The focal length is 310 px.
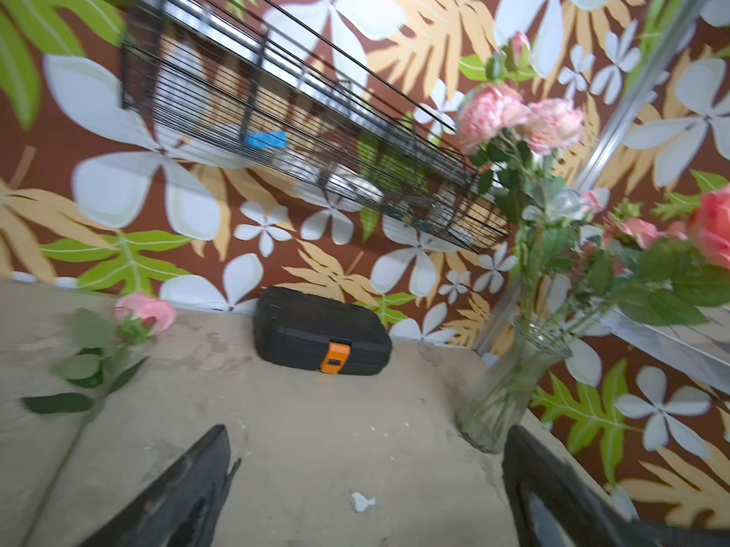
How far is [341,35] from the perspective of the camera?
0.453 metres

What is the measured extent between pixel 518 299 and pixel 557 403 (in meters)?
0.265

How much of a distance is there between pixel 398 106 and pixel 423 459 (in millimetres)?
541

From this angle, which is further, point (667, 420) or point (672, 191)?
point (672, 191)

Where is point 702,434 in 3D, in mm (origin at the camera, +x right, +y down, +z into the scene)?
(606, 270, 544)

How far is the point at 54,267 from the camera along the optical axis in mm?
454

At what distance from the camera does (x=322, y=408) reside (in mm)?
459

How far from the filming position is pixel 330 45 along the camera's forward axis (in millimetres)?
454

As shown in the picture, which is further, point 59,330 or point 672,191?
point 672,191

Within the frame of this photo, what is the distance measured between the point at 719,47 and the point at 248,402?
110.3 cm

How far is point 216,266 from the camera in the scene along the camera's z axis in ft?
1.792

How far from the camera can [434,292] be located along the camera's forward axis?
790mm

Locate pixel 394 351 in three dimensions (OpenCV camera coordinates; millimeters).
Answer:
(67, 166, 696)

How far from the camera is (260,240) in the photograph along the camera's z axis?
0.557 metres

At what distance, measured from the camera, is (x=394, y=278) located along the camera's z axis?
717 millimetres

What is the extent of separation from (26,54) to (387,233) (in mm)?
552

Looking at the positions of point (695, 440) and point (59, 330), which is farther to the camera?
point (695, 440)

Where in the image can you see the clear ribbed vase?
(499,393)
